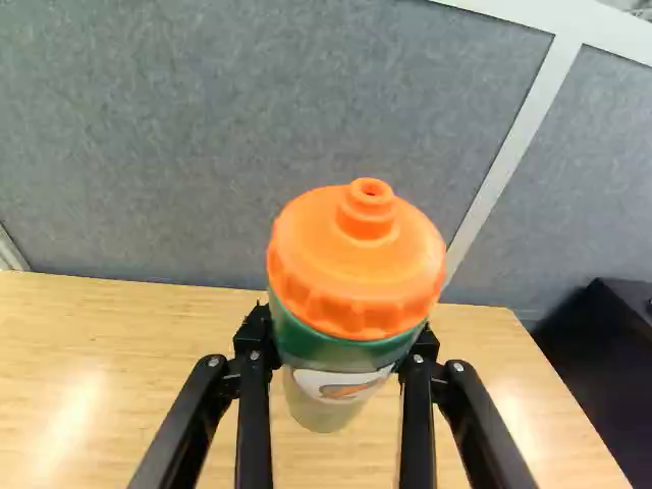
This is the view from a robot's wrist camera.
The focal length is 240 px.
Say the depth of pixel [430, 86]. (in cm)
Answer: About 31.8 cm
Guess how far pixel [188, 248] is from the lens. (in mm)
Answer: About 460 mm
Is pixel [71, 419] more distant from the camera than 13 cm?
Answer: Yes
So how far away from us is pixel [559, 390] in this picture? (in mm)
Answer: About 414 mm
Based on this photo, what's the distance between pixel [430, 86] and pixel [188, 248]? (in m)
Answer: About 0.475 m
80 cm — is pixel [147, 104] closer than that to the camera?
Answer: Yes
